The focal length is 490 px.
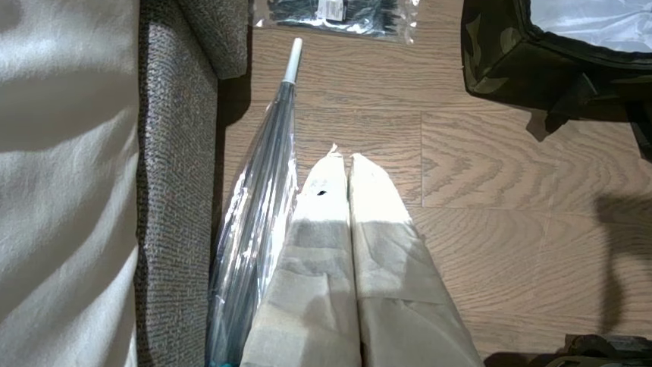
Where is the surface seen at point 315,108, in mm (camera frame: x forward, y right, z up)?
(683, -17, 103)

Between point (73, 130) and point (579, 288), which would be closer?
point (73, 130)

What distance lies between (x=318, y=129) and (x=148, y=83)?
353 millimetres

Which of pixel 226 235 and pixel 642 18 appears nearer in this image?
pixel 226 235

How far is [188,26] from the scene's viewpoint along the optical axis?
0.412m

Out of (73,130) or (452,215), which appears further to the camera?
(452,215)

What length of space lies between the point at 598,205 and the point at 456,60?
27.0 centimetres

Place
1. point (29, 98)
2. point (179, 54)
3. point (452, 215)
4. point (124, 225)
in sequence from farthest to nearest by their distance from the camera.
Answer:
1. point (452, 215)
2. point (179, 54)
3. point (124, 225)
4. point (29, 98)

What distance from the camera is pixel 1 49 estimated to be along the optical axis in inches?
7.00

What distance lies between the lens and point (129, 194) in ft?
0.970

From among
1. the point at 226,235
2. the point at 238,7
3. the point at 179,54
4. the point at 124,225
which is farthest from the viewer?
the point at 226,235

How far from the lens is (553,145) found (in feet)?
2.229

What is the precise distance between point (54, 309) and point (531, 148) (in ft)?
2.033

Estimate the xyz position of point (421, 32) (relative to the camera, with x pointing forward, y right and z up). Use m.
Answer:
(0.704, 0.132, 0.211)

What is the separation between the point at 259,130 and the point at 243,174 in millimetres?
64

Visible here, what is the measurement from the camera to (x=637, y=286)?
64.9 centimetres

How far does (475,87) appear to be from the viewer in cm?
67.4

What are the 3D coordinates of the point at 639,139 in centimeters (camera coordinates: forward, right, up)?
(68.3, 41.9, 5.9)

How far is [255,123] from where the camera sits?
26.74 inches

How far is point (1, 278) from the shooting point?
0.574ft

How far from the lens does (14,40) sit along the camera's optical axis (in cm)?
18.5

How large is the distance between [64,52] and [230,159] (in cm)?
45.2

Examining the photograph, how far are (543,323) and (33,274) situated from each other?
2.009 ft
